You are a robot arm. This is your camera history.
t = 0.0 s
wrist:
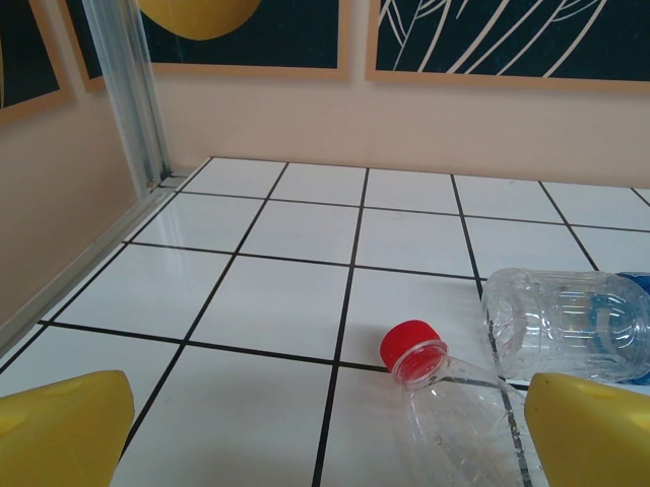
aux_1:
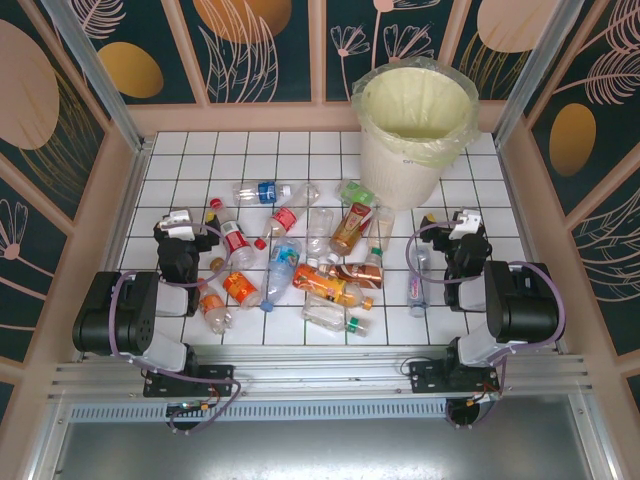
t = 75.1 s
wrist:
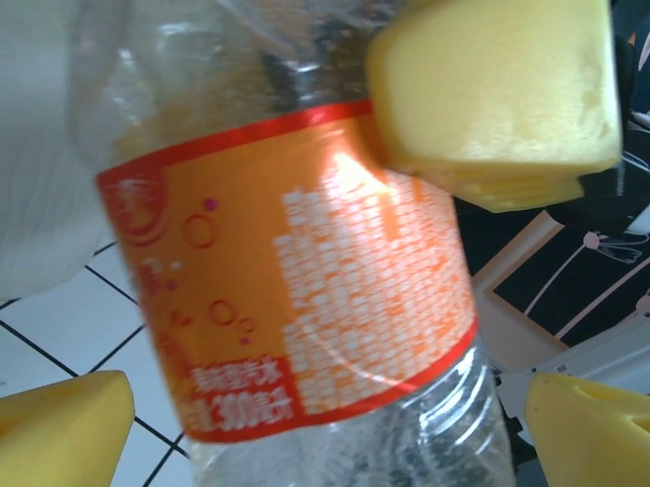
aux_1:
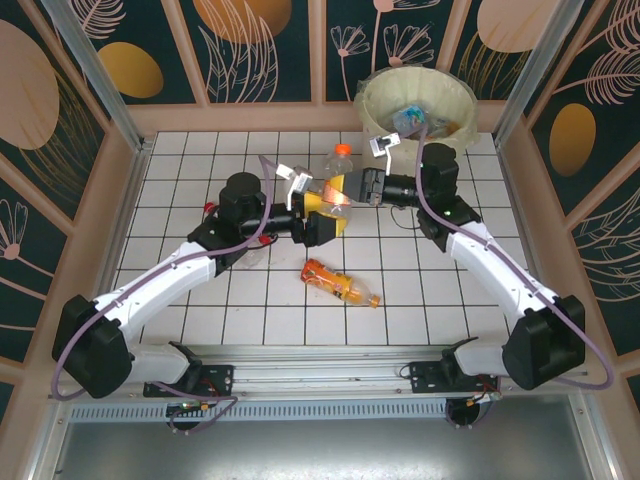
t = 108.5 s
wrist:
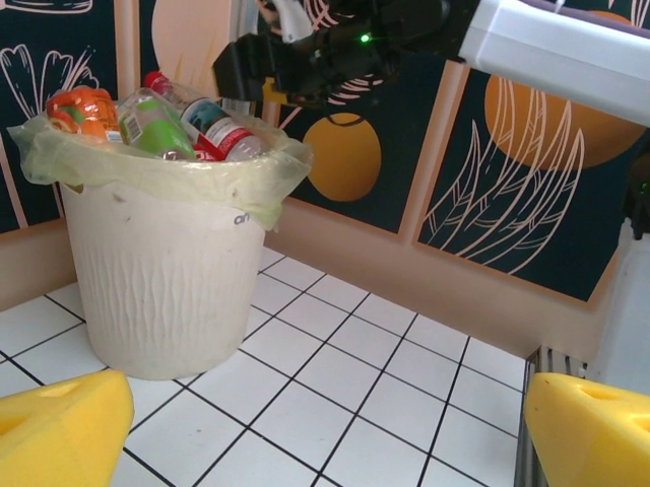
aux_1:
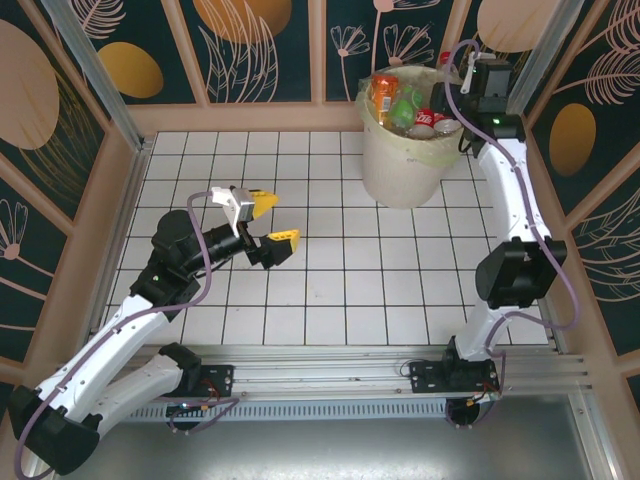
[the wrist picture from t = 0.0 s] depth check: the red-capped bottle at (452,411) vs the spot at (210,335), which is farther the spot at (210,335)
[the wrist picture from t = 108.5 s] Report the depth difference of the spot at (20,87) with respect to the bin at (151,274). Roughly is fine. 8 cm
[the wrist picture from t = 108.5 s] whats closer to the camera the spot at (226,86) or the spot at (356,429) the spot at (226,86)
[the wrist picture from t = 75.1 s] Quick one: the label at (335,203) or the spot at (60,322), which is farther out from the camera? the spot at (60,322)
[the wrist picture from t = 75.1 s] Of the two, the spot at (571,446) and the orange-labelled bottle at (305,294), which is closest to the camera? the orange-labelled bottle at (305,294)
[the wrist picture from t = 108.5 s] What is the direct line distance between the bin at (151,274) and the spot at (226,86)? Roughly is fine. 22 cm
